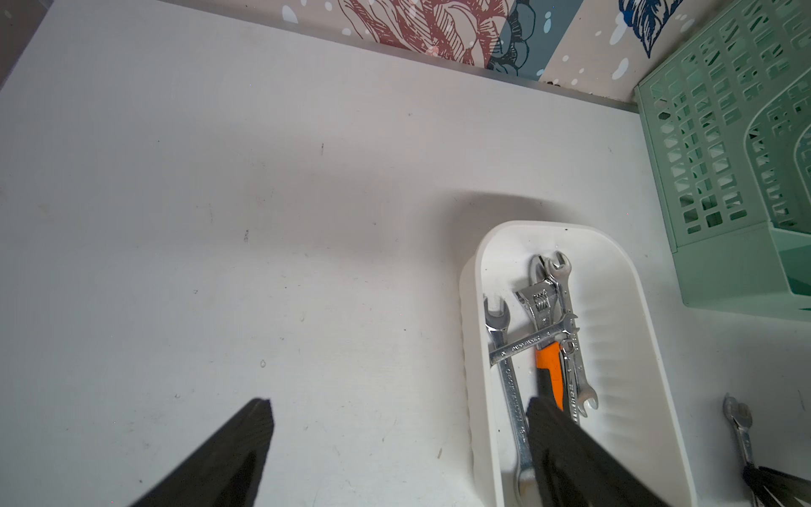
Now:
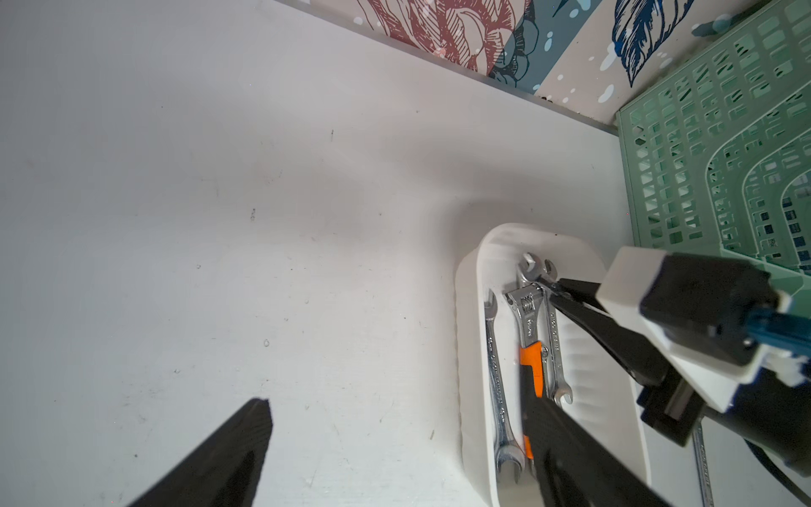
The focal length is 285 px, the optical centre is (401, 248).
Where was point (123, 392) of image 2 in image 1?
[128, 418]
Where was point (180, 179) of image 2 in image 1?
[177, 207]
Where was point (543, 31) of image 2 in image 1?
[540, 12]
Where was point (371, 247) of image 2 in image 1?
[366, 258]
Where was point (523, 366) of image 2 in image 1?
[540, 370]
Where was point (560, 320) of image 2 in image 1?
[579, 320]
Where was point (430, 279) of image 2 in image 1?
[431, 286]
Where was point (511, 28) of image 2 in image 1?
[504, 15]
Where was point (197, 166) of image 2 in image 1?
[192, 193]
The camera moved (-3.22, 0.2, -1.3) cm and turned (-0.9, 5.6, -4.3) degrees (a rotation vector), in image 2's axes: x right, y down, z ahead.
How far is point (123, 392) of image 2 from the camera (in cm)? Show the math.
Match in image 1: (128, 418)
Lens distortion: small, but non-square pixels can throw off triangulation
Depth by eye ≈ 21.1 cm
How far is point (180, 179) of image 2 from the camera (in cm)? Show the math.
Match in image 1: (177, 207)
Lens distortion: small
With the camera's turn undone = (177, 207) rotated by (0.9, -5.6, 4.3) degrees = (132, 179)
Parallax in x = 132 − 180 = -48 px
Pixels from centre = 132 − 401 = -269 px
Depth = (focal length × move right − pixels from centre × move ahead) / parallax = (285 × (-3.22) − (-269) × (-1.3)) / (-48) = (-917.7 − 349.7) / (-48) = -1267.4 / (-48) = 26.4 cm
